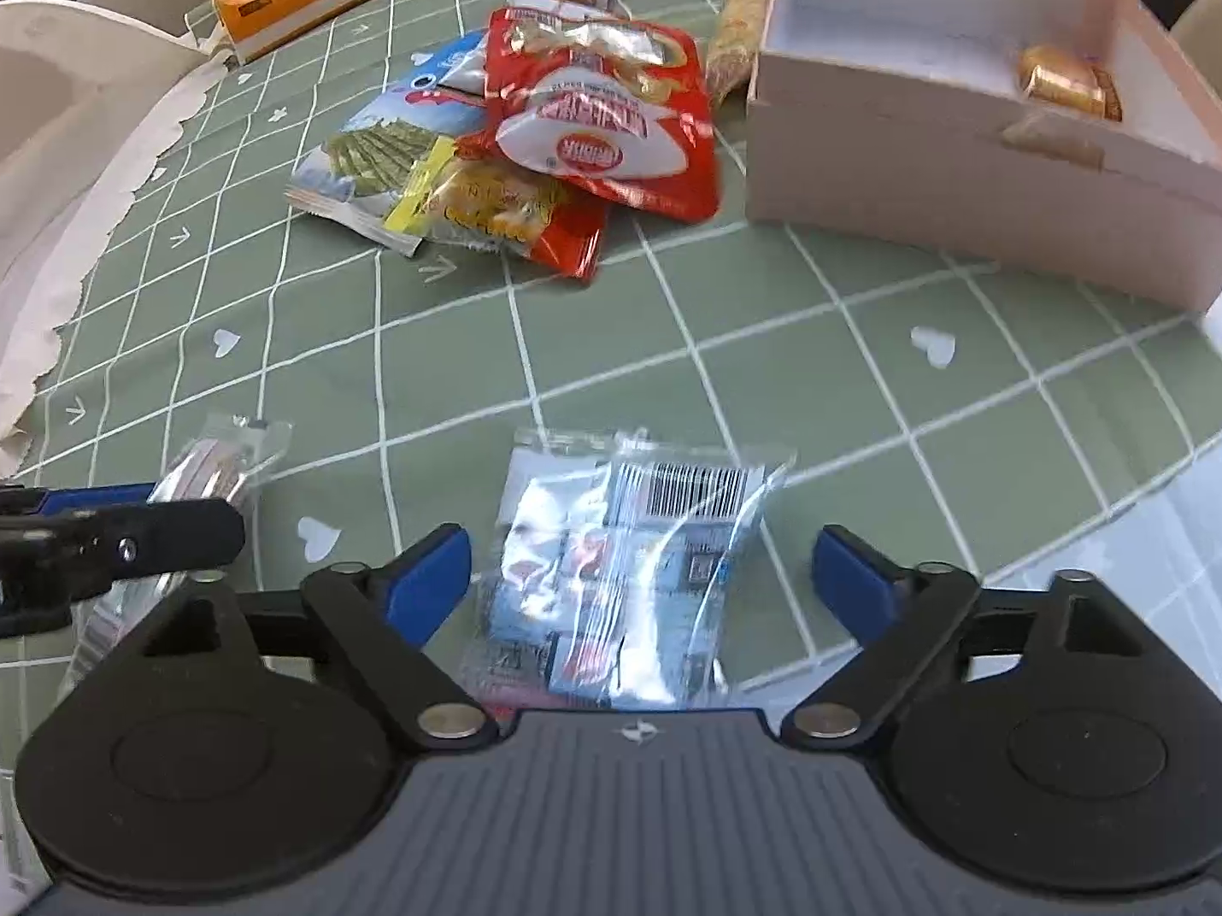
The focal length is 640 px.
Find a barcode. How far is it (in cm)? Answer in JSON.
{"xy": [696, 492], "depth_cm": 15.3}
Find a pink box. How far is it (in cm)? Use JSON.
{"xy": [974, 165], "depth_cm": 17.7}
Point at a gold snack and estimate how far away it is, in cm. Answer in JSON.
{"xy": [1060, 84], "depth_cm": 24.1}
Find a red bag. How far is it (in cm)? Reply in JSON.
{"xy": [607, 122], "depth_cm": 22.7}
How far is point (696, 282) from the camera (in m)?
0.21
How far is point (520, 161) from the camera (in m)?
0.22
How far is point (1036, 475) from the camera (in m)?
0.16
